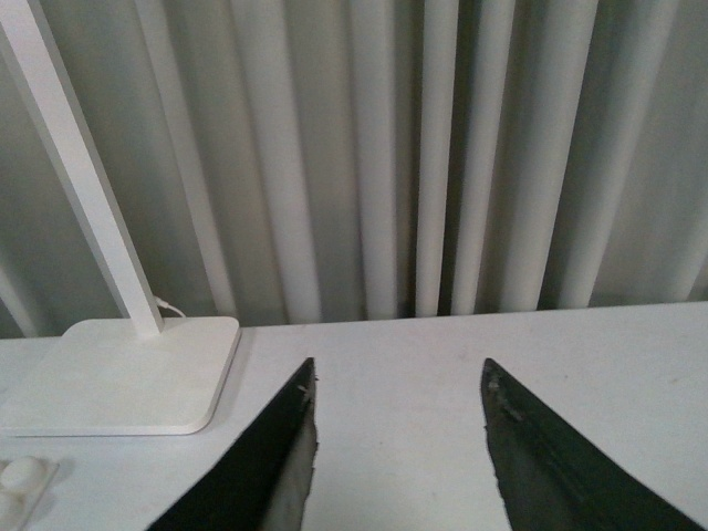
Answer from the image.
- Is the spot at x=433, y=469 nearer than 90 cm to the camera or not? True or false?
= true
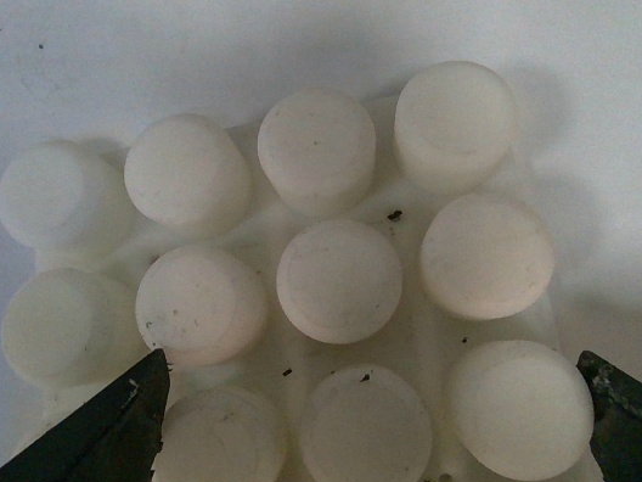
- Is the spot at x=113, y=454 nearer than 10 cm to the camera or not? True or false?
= true
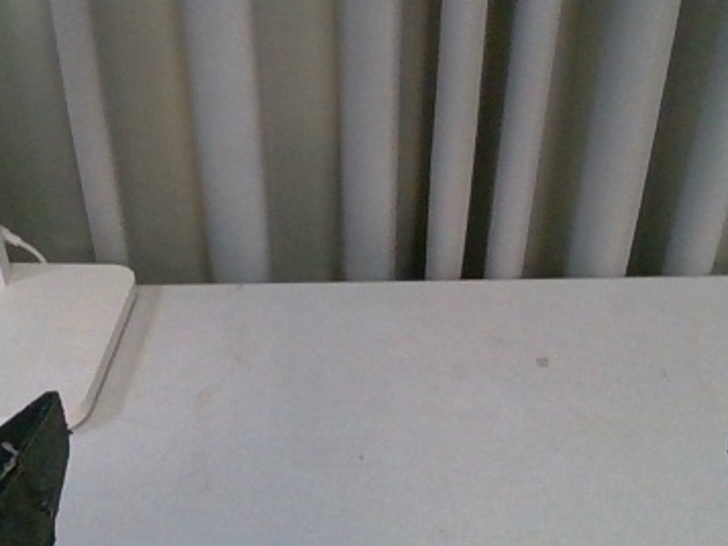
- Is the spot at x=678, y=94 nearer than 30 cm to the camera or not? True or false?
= false
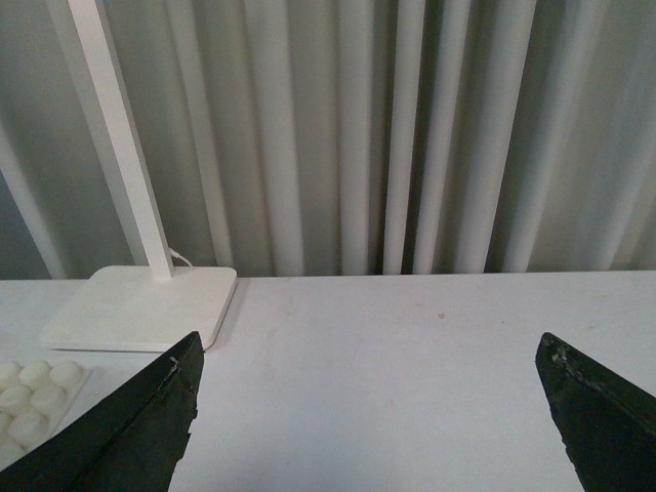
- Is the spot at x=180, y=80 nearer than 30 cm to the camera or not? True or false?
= false
